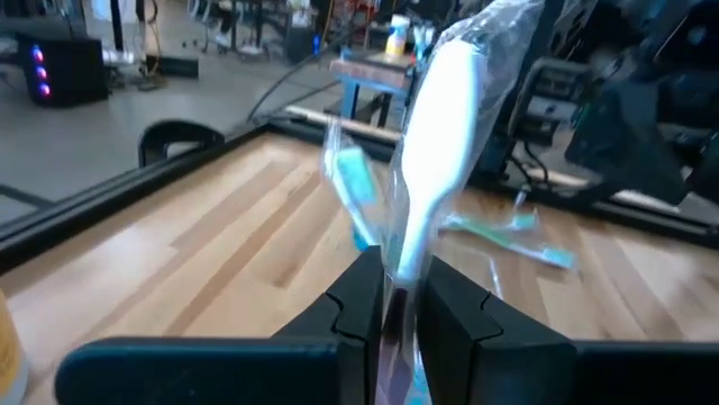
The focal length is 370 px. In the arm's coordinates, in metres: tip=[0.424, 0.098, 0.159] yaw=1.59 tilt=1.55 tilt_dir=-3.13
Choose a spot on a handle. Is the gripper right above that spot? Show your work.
Handle: pixel (400, 279)
Where the gripper would land: (395, 269)
Offset right in the picture ≈ -0.002 m
Offset up in the picture ≈ -0.020 m
Picture right, in the arm's axes = (cos(yaw), sin(yaw)) = (cos(1.59), sin(1.59)) = (-0.019, 1.000)
Picture up, in the arm's axes = (-sin(yaw), cos(yaw)) = (-1.000, -0.019)
Move = offset right × picture right + offset up × picture up = -0.002 × (-0.019, 1.000) + (-0.020) × (-1.000, -0.019) = (0.020, -0.002) m
Goal = tip + move = (0.424, 0.098) + (0.020, -0.002) = (0.444, 0.096) m
Length of the move = √(0.020² + (-0.002)²) = 0.02010 m
Lined up (within 0.02 m)? 0.02010 ≥ 0.02, so no
